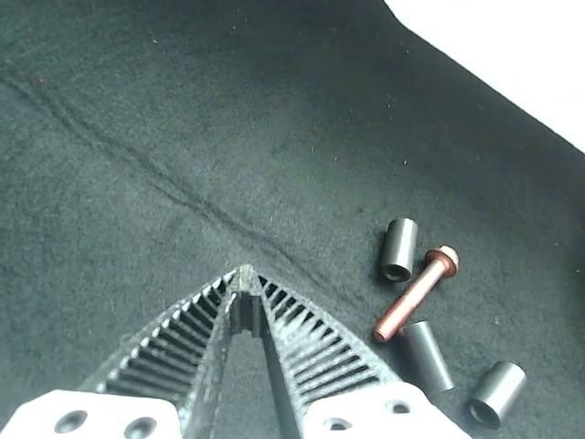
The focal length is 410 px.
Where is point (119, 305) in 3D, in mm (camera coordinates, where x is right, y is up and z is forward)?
(-67, -37, 171)

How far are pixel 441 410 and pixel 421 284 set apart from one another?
6.2 cm

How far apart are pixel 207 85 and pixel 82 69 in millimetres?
68

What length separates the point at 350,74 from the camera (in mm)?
312

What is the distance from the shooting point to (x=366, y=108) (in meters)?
0.301

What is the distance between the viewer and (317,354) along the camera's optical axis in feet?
0.300

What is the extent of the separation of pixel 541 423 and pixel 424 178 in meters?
0.158

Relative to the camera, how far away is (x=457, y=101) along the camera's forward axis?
0.354 m

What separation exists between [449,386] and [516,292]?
10.8 cm

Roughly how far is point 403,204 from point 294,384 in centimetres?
20.2

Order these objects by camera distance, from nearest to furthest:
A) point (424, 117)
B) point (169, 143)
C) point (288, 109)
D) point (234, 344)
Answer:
point (234, 344) → point (169, 143) → point (288, 109) → point (424, 117)

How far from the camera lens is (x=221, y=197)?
0.215 metres

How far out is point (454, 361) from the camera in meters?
0.223

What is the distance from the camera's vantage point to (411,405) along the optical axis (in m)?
0.075

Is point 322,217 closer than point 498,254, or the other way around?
point 322,217

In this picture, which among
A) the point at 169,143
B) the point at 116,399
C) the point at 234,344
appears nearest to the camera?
the point at 116,399

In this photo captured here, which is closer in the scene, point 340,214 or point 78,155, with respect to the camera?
point 78,155

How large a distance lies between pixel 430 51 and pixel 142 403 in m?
0.385

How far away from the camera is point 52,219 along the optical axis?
177 millimetres

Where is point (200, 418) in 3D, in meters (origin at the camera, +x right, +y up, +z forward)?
(-0.017, -0.041, 0.083)

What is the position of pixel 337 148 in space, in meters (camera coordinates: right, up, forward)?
(0.035, 0.042, 0.268)

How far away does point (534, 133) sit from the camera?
0.379 m
